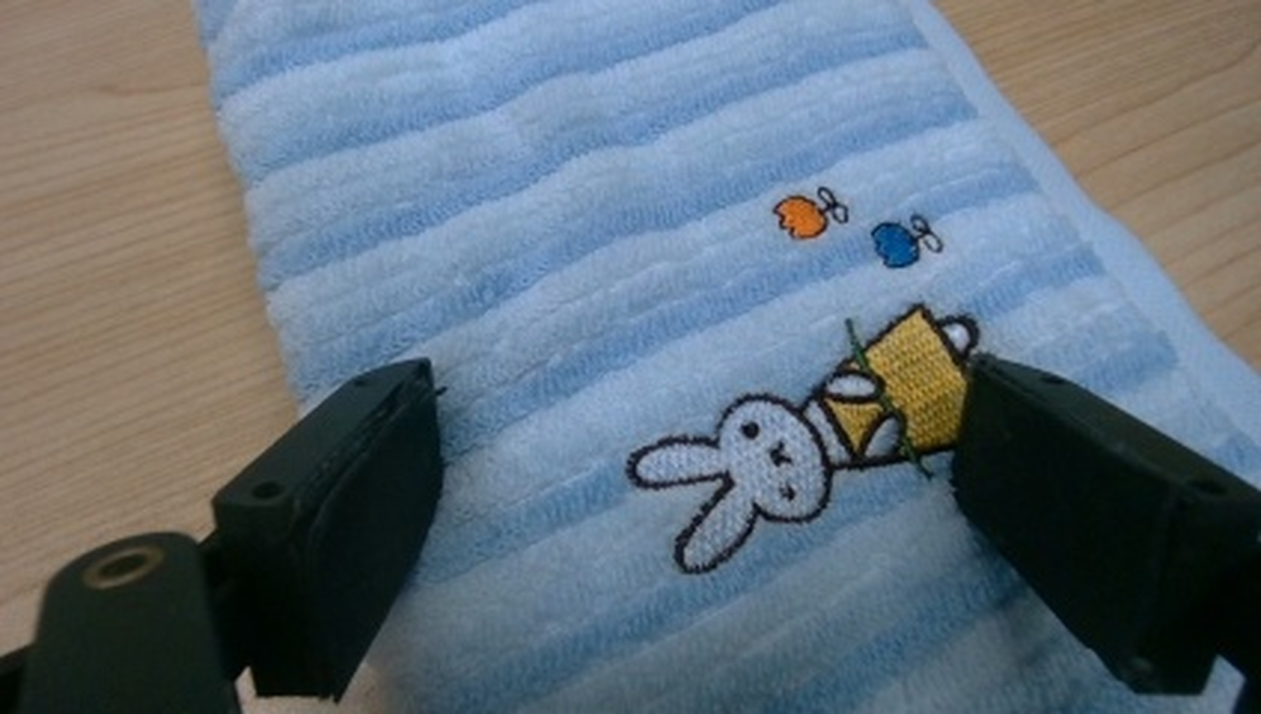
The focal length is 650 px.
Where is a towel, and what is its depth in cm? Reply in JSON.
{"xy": [697, 215], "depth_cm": 10.8}
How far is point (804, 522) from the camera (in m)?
0.091
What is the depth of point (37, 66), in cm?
13.6
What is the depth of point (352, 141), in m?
0.109
